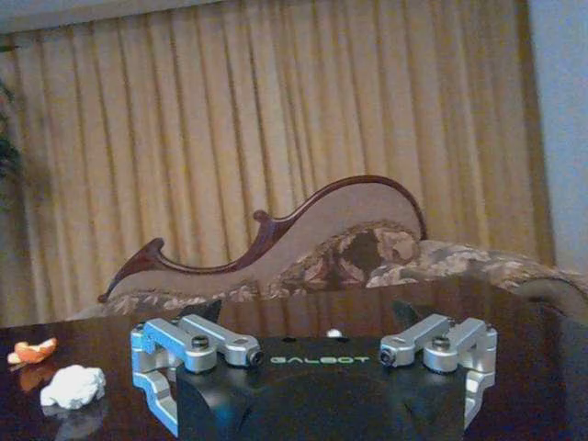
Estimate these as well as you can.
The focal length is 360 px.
Pixel (150, 297) and the white scrap at (73, 387) sit about 1.35m from each other.
The white scrap at (73, 387) has a depth from the camera of 0.34m.
From the camera's viewpoint, the closer of pixel (323, 250) and pixel (315, 65) is pixel (323, 250).
